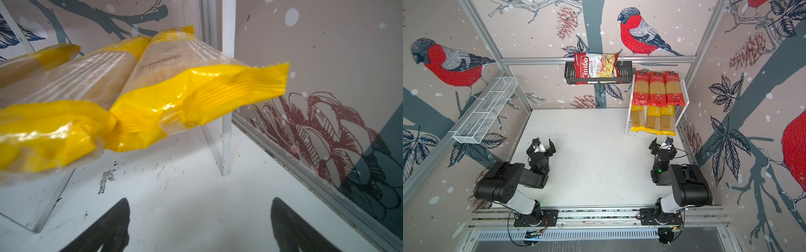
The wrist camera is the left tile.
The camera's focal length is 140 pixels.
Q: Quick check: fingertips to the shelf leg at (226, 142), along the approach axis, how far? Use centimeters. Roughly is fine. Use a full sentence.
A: Along the tool axis, the shelf leg at (226, 142) sits beyond the tool tip by 10 cm.
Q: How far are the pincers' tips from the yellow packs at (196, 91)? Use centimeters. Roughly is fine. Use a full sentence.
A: The Euclidean distance from the gripper fingertips to the yellow packs at (196, 91) is 7 cm.
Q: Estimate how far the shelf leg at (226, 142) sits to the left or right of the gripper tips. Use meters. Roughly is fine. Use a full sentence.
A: The left/right gap between the gripper fingers and the shelf leg at (226, 142) measures 0.04 m to the right.
